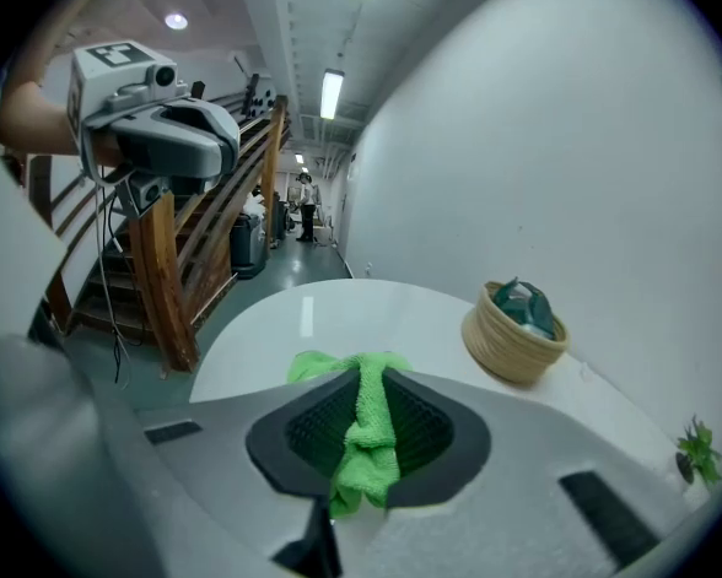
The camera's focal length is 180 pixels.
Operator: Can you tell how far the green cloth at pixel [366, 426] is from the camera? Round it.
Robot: 9cm
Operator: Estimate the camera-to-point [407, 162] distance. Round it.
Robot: 105cm
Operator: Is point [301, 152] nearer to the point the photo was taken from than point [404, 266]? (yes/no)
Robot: no
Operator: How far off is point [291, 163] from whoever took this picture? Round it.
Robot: 364cm
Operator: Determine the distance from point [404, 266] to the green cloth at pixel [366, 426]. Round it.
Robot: 102cm
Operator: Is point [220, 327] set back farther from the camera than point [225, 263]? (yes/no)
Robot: no
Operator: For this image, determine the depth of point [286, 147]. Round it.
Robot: 340cm
